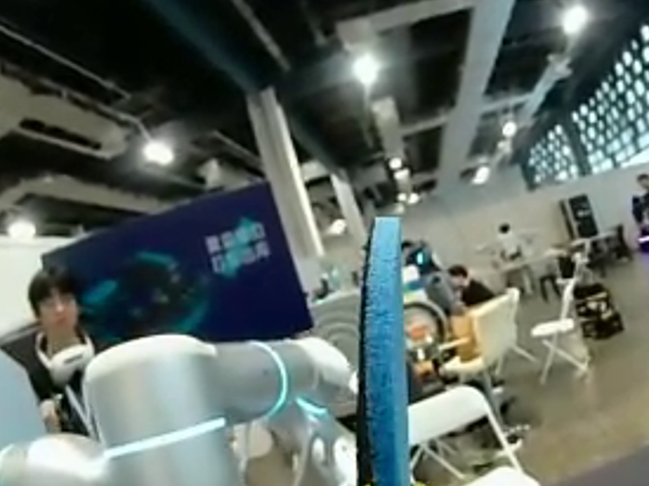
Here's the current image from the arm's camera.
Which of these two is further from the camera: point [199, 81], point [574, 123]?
My answer is point [574, 123].

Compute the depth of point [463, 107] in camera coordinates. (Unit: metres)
Around 6.91 m.

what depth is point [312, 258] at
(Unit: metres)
Roughly 5.76 m from the viewpoint.

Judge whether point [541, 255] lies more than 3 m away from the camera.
Yes

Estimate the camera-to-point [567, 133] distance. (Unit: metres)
7.00 m.

